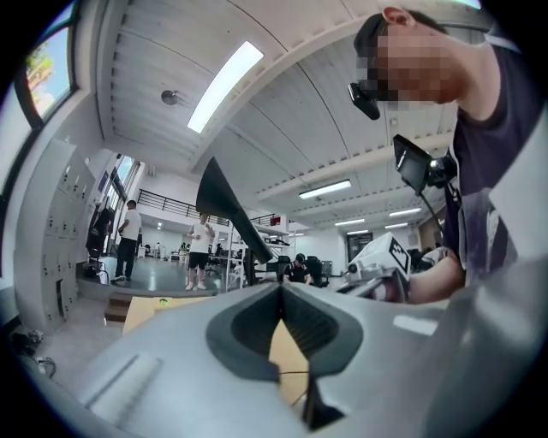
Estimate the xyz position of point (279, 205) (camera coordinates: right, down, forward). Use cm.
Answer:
(7.5, -46.0, 437.8)

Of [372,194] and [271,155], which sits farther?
[372,194]

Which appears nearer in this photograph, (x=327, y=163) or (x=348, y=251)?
(x=327, y=163)

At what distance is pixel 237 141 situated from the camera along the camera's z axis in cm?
186.1

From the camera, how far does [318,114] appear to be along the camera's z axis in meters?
1.359

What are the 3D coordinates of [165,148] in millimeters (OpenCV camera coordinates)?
(-2113, -1344, 1813)

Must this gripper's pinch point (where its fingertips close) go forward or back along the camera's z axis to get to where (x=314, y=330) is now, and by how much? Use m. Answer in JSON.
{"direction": "back", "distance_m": 0.042}

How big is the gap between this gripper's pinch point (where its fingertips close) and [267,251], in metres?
0.222

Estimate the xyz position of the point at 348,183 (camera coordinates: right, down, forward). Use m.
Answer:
(1.370, -0.686, 2.252)

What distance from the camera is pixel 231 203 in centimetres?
29.8

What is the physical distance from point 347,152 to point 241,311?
2.574 metres

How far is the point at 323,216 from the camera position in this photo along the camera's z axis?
4710mm

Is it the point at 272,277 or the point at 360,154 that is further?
the point at 272,277

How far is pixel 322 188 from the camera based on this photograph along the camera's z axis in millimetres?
2543

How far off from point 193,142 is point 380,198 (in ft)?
15.183

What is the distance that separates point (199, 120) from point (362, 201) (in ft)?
13.667

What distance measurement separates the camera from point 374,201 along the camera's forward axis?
3.284 m

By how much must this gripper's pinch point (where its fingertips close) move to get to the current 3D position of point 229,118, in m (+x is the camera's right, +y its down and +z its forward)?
(-0.598, -1.286, 1.180)

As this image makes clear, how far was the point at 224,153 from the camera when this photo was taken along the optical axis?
2.098m

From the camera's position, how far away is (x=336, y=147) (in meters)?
1.876

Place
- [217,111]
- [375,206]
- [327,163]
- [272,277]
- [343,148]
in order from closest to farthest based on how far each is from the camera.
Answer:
[217,111] < [343,148] < [327,163] < [272,277] < [375,206]

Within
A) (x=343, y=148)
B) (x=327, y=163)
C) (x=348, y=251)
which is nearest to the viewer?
(x=343, y=148)

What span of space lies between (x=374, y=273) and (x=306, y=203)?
408.4 centimetres

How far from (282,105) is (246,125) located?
0.584 m

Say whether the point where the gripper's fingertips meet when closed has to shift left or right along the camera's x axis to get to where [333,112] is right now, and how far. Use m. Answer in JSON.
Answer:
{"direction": "right", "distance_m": 0.712}

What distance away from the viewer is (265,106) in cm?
130.0

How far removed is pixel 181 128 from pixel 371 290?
8.477 feet
